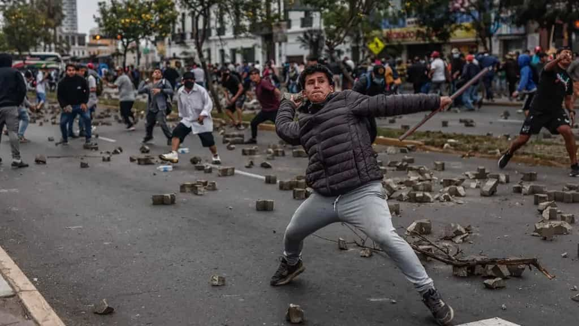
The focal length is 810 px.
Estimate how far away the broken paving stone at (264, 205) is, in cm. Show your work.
Edges: (255, 205), (274, 205)
Physical size ≈ 21.0 cm
Apparent size = 274 − 255 = 19 px
Distance from the camera = focal length × physical size / apparent size = 810 × 21.0 / 19 = 895.3 cm
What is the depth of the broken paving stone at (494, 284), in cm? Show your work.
Edges: (483, 285), (504, 281)
Physical size ≈ 15.1 cm
Apparent size = √((504 − 483)² + (285 − 281)²) = 21 px
Distance from the camera = focal length × physical size / apparent size = 810 × 15.1 / 21 = 582.4 cm
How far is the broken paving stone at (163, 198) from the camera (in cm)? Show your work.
Edges: (151, 200), (175, 198)
Physical size ≈ 28.1 cm
Apparent size = √((175 − 151)² + (200 − 198)²) = 24 px
Distance from the camera = focal length × physical size / apparent size = 810 × 28.1 / 24 = 948.4 cm
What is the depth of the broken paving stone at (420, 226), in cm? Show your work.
Edges: (406, 228), (432, 228)
Physical size ≈ 23.2 cm
Apparent size = 432 − 406 = 26 px
Distance from the camera = focal length × physical size / apparent size = 810 × 23.2 / 26 = 722.8 cm
